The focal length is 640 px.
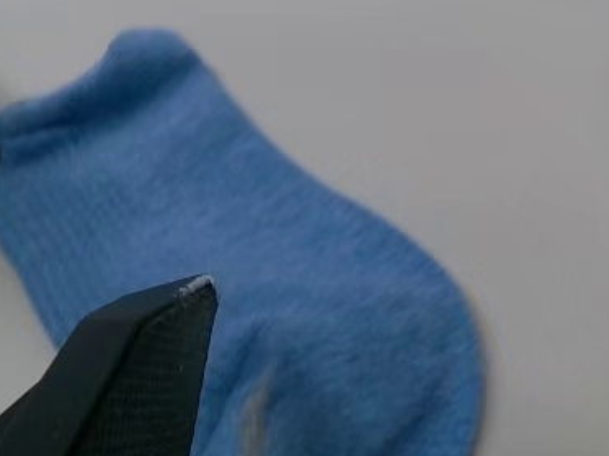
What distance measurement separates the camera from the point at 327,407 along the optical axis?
12.7cm

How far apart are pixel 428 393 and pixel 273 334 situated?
0.113ft

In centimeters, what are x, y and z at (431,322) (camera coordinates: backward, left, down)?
(-13.5, -2.7, 2.0)

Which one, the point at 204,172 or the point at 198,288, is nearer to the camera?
the point at 198,288

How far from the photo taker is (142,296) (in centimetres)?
9.0

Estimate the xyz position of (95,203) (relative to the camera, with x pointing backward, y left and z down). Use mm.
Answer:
(-183, 57, -7)

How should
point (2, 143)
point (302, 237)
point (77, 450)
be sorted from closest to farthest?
point (77, 450)
point (302, 237)
point (2, 143)

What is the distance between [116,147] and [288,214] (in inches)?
2.49

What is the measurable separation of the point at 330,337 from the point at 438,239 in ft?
0.118

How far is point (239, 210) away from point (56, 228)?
0.051 metres

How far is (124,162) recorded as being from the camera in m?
0.191

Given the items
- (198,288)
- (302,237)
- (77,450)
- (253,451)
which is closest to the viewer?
(77,450)

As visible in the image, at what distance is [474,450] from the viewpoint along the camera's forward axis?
11.9 centimetres

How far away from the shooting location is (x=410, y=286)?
0.463 feet

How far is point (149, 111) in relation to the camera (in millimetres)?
204

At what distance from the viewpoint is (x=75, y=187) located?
189mm

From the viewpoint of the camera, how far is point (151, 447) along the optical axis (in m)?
0.076

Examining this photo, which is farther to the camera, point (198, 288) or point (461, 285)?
point (461, 285)

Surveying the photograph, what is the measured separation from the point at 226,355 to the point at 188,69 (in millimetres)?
113

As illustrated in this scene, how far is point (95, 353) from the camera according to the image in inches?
2.81

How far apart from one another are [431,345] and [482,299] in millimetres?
16

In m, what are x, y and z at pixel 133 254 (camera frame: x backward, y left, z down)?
(-0.168, 0.043, 0.007)

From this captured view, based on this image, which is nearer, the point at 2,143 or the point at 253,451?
the point at 253,451
